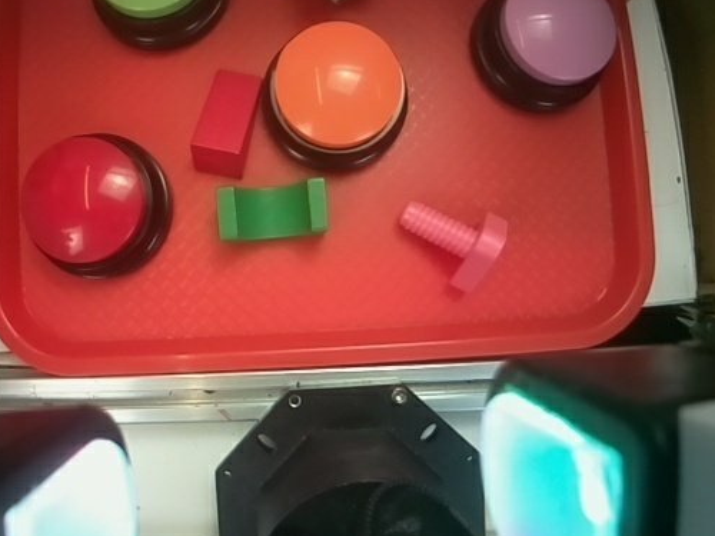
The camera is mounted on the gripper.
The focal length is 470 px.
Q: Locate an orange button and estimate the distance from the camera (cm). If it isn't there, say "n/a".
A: (x=338, y=89), 27.8 cm
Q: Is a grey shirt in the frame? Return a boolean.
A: False
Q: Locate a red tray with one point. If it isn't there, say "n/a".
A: (x=305, y=338)
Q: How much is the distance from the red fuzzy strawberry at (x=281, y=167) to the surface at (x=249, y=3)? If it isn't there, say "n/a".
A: n/a
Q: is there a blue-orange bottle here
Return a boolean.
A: False
